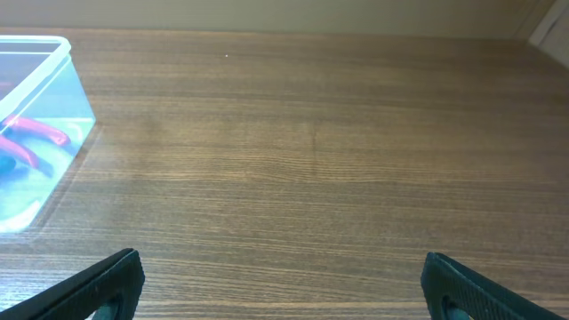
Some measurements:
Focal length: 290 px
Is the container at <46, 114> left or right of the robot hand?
left

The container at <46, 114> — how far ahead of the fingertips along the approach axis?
approximately 20 centimeters

